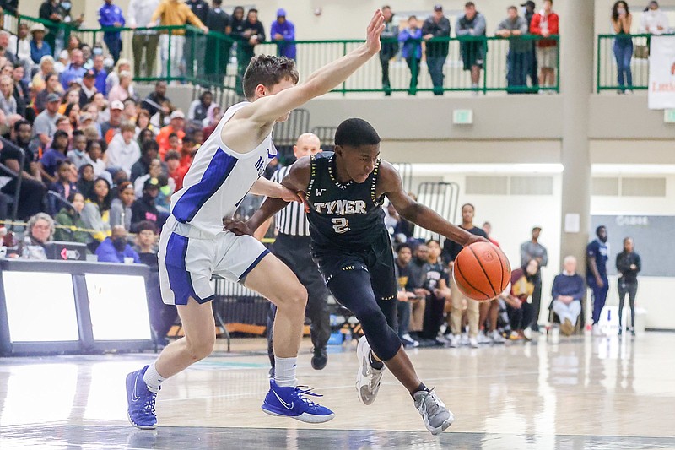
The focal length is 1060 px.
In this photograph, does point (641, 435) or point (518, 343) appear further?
point (518, 343)

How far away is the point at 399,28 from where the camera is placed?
83.1ft

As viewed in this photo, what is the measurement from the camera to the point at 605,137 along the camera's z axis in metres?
21.8

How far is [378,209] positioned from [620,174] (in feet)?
70.6

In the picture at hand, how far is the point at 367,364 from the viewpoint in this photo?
21.0ft

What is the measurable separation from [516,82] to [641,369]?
11.8 metres

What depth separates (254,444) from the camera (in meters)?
5.10

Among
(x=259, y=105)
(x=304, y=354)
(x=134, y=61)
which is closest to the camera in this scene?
(x=259, y=105)

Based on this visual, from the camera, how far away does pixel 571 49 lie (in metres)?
21.8

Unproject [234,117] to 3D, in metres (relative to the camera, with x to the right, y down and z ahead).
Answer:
(-0.52, -0.54, 5.34)

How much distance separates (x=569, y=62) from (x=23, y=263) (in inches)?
576

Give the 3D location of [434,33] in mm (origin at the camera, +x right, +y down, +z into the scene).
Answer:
(2034, -4033, 22266)

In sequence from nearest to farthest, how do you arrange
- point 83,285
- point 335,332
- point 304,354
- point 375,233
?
point 375,233 → point 83,285 → point 304,354 → point 335,332

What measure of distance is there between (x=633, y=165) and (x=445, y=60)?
4590mm

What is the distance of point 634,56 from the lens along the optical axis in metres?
22.8

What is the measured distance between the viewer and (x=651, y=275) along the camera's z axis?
26.2 m

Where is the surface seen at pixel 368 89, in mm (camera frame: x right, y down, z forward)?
(659, -2888, 22625)

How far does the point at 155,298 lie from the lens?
1249 centimetres

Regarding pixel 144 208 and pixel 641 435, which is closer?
pixel 641 435

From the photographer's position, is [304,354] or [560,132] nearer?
[304,354]

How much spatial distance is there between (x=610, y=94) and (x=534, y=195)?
18.6 feet

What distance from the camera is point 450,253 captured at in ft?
55.2

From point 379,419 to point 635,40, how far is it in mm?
19013
